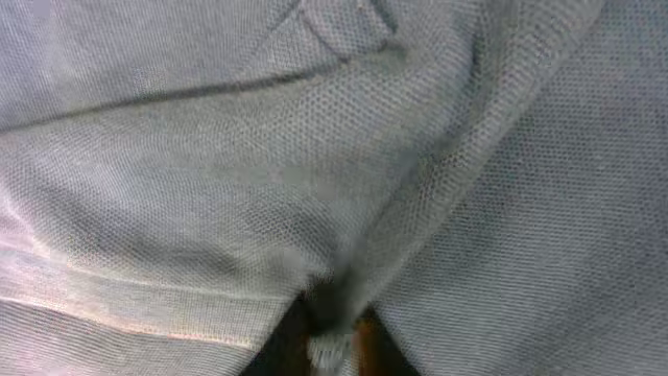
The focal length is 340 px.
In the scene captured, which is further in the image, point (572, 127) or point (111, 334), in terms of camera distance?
point (111, 334)

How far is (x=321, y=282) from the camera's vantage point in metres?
0.09

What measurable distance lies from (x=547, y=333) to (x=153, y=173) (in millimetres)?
115

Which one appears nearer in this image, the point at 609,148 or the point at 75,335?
the point at 609,148

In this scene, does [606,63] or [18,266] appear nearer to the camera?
[606,63]

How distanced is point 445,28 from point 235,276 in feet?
0.27

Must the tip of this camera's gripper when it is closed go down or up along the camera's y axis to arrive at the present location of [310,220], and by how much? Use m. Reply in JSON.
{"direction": "up", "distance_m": 0.025}

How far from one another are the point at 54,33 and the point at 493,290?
0.463 ft

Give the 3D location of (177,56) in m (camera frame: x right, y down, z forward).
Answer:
(-0.042, -0.035, 0.090)

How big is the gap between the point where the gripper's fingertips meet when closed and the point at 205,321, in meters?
0.04

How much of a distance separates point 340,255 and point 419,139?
0.120 ft

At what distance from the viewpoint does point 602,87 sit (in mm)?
76

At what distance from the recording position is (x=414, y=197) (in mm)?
83

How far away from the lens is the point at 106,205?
0.10 metres

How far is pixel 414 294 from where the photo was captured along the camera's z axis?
9.4 centimetres

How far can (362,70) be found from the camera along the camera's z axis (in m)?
0.07

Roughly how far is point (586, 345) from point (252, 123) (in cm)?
10.3

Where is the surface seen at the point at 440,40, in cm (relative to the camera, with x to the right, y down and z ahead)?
(2.3, -3.2, 7.2)

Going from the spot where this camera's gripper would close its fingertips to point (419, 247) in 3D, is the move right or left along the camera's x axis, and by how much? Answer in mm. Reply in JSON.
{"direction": "right", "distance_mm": 23}

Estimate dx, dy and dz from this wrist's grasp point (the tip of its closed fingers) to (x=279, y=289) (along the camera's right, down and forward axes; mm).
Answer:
(-15, -5, 0)

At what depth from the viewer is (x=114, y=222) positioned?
0.10m

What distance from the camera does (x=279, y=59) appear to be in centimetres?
8.3

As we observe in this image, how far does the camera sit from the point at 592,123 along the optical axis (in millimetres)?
78

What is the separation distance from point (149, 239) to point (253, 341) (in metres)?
0.04

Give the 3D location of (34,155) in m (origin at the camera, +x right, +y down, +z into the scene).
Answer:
(-0.084, -0.009, 0.093)
